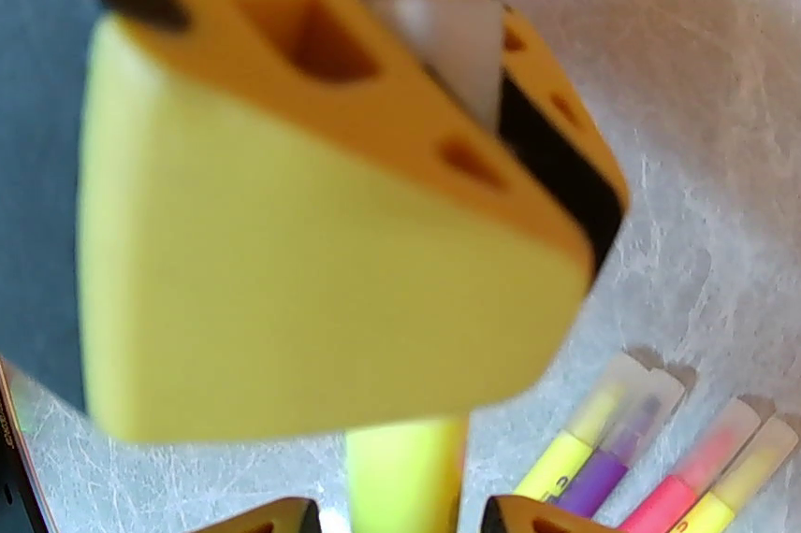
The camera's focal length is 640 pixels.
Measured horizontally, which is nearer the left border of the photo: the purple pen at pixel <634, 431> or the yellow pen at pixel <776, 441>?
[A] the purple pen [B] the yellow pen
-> [A] the purple pen
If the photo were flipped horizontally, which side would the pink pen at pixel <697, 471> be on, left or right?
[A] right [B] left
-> [B] left
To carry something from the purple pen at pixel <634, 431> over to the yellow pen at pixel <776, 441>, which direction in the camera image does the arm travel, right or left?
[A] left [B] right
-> [B] right
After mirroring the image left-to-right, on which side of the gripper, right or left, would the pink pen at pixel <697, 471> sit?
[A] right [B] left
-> [B] left
